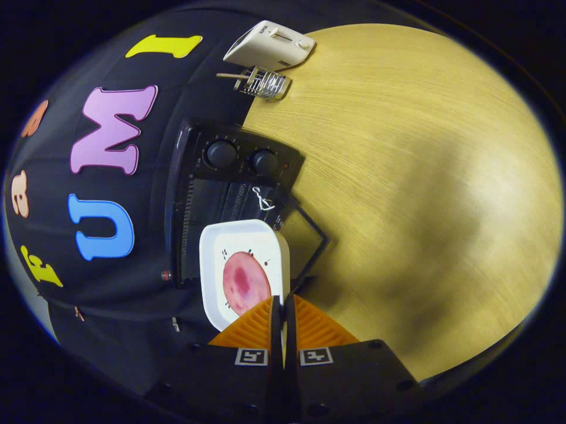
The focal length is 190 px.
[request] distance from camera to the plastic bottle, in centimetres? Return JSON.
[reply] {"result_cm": null}
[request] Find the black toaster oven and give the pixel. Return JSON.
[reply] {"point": [234, 182]}
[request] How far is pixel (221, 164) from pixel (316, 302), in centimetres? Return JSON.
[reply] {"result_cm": 28.8}
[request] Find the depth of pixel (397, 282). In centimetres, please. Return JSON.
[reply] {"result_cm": 18.5}
